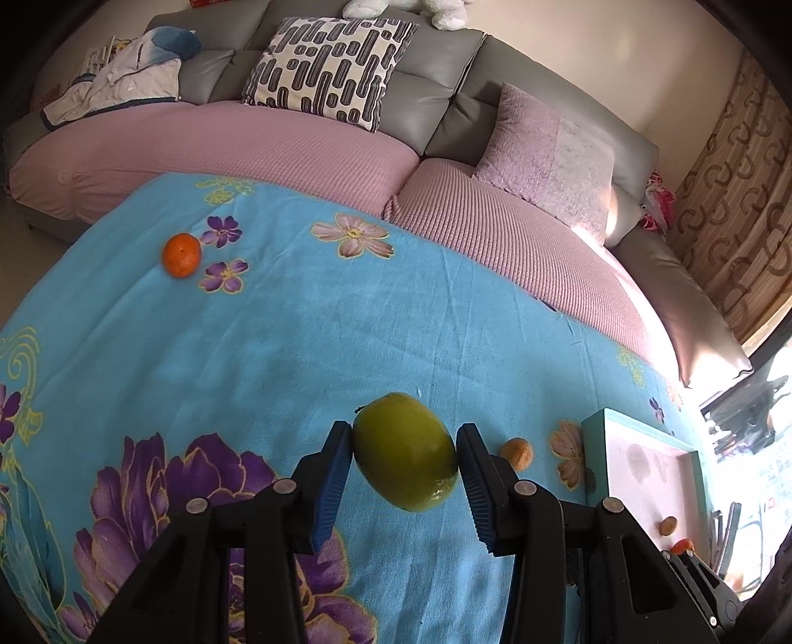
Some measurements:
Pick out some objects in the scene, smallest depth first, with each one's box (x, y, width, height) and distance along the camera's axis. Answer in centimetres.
- small red tomato: [161, 233, 41, 45], 18.4 cm
- brown nut: [498, 437, 36, 35], 19.7 cm
- pink gray pillow: [475, 83, 139, 161], 57.6 cm

